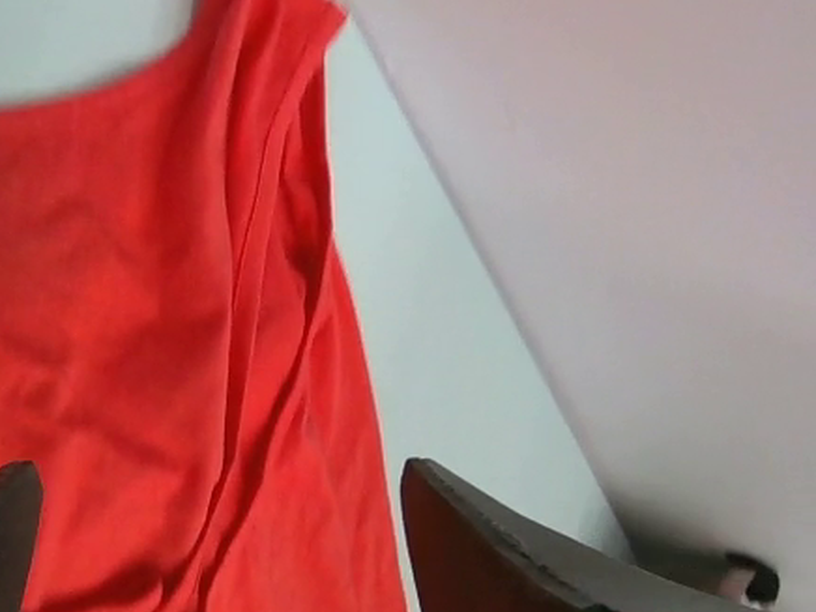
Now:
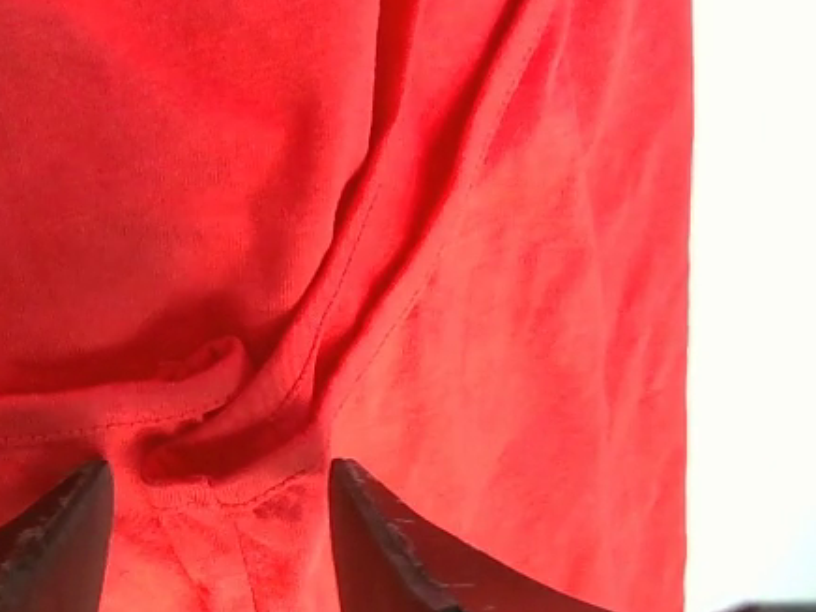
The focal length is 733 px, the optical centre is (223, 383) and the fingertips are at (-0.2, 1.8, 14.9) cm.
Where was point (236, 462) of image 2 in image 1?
out of view
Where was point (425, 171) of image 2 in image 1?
[248, 469]
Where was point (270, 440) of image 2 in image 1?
out of view
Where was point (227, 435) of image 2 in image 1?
out of view
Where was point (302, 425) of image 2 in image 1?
out of view
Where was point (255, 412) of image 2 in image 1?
out of view
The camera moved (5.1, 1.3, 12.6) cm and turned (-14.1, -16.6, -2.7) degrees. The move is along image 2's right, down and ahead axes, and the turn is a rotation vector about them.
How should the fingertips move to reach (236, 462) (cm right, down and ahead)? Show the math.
Same point in image 1: out of view, so can't triangulate
Estimated depth ≈ 15.2 cm
Right of the camera = (x − centre x) × depth ÷ focal length = (236 − 223) × 15.2 ÷ 733 = 0.3 cm
Down from the camera = (y − centre y) × depth ÷ focal length = (462 − 383) × 15.2 ÷ 733 = 1.6 cm
Offset = (right, down, depth) − fingertips = (0.3, 1.6, 15.2) − (-0.2, 1.8, 14.9) = (0.5, -0.2, 0.3) cm
If I closed now, would that point be between the fingertips? yes
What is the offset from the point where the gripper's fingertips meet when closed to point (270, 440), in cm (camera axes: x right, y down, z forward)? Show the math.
Same point in image 1: out of view, so can't triangulate
Estimated depth ≈ 15.3 cm
Right of the camera = (x − centre x) × depth ÷ focal length = (270 − 223) × 15.3 ÷ 733 = 1.0 cm
Down from the camera = (y − centre y) × depth ÷ focal length = (440 − 383) × 15.3 ÷ 733 = 1.2 cm
Offset = (right, down, depth) − fingertips = (1.0, 1.2, 15.3) − (-0.2, 1.8, 14.9) = (1.2, -0.6, 0.4) cm
If I closed now, would that point be between the fingertips? maybe
